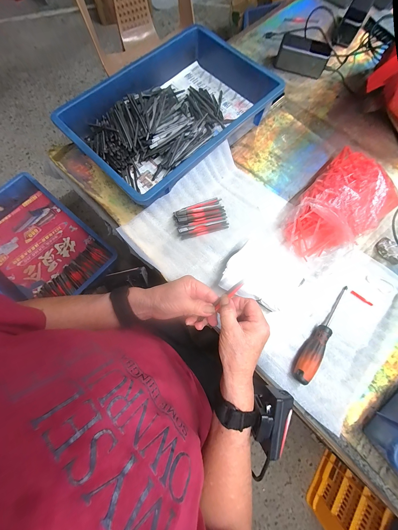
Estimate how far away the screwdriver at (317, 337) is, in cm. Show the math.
Edge pixels: (346, 286), (298, 383)
True size across the view ~ 19.6 cm
Size in pixels = sqrt((346 - 298)**2 + (383 - 286)**2) = 108 px
Focal length ~ 200 px
Depth = focal length * true size / size in pixels = 200 * 19.6 / 108 = 36.3 cm
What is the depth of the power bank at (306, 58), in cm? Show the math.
Edge pixels: (278, 48), (326, 63)
True size across the view ~ 13.2 cm
Size in pixels = sqrt((326 - 278)**2 + (63 - 48)**2) = 50 px
Depth = focal length * true size / size in pixels = 200 * 13.2 / 50 = 52.8 cm
